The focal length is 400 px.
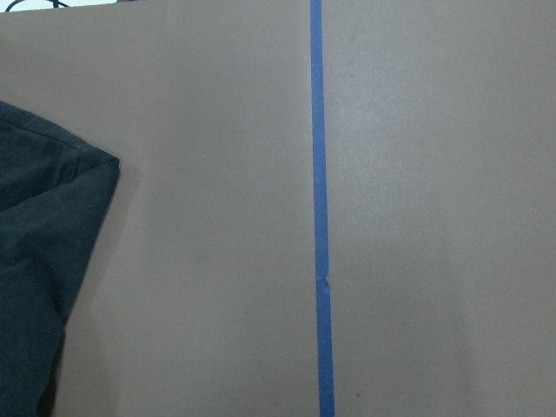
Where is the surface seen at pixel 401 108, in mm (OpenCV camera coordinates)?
(100, -81, 328)

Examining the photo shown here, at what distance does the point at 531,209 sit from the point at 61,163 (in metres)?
0.369

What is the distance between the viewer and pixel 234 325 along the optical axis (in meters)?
0.287

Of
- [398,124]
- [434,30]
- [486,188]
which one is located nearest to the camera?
[486,188]

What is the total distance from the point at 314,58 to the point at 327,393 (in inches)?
10.50

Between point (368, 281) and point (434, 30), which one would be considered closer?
point (368, 281)

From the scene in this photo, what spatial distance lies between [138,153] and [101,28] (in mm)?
141

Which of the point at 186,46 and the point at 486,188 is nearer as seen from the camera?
the point at 486,188

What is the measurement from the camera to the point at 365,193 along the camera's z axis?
309 millimetres

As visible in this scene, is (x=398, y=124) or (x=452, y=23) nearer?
(x=398, y=124)

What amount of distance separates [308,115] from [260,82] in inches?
2.08

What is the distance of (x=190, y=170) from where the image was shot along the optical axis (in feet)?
1.075

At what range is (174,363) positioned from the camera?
0.282 m

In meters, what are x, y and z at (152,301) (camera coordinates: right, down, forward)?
(-0.094, 0.070, 0.298)

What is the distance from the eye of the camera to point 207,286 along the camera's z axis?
0.297 metres

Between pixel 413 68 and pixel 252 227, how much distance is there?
0.191m

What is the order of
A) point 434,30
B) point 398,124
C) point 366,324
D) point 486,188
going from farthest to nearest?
point 434,30 > point 398,124 > point 486,188 > point 366,324

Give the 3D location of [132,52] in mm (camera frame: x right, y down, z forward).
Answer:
(-135, -142, 368)

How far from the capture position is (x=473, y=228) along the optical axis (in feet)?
0.963

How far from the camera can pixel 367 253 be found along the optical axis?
11.59 inches

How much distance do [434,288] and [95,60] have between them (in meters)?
0.349

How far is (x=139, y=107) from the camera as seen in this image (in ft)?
1.150

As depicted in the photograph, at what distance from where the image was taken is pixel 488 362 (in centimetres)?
26.5
